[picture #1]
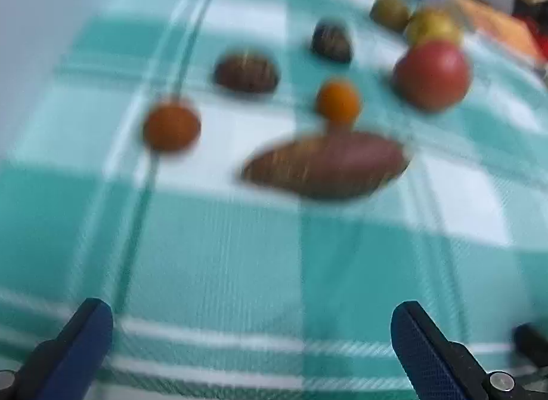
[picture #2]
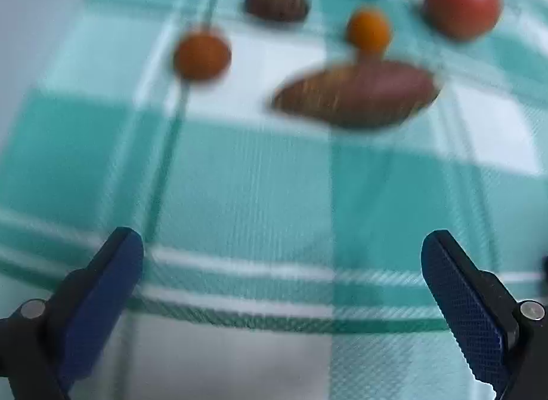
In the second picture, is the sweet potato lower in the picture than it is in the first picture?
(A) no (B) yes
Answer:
(A)
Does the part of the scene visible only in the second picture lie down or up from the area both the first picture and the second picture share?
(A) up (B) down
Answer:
(B)
